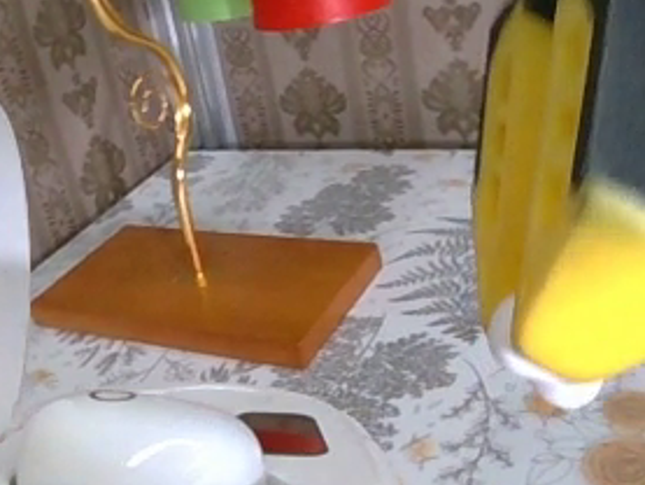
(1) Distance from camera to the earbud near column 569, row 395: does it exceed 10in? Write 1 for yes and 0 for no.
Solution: 0
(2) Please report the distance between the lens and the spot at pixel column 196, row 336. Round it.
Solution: 22in
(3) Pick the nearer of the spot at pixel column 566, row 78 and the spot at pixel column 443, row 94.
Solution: The spot at pixel column 566, row 78
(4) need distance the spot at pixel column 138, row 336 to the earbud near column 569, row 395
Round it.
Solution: 17in
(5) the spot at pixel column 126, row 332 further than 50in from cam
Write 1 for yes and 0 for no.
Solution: 0
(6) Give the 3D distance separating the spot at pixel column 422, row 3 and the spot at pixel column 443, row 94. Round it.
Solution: 3in
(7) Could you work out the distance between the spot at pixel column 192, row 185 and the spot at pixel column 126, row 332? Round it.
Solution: 10in
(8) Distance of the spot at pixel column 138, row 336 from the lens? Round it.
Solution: 23in
